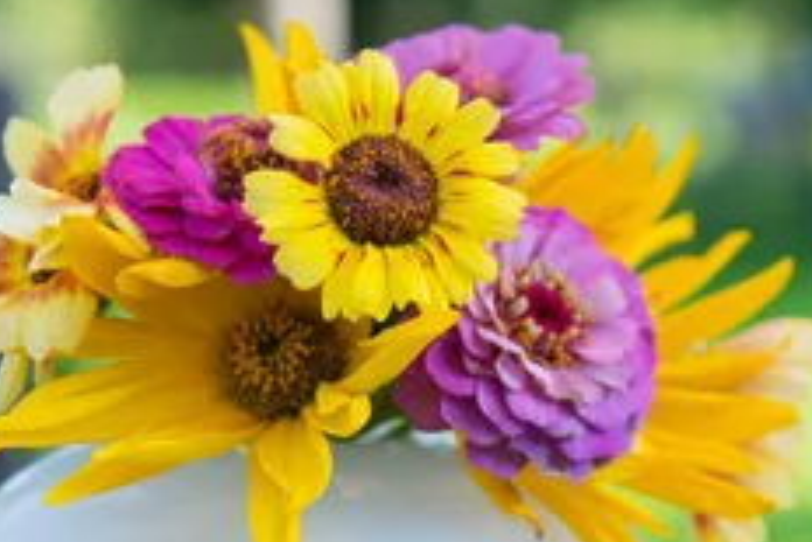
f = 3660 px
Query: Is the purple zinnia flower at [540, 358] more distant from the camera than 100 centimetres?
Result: No
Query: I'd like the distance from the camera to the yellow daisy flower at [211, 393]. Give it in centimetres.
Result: ~66.5 centimetres
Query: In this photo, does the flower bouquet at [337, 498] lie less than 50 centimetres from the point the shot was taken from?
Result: No
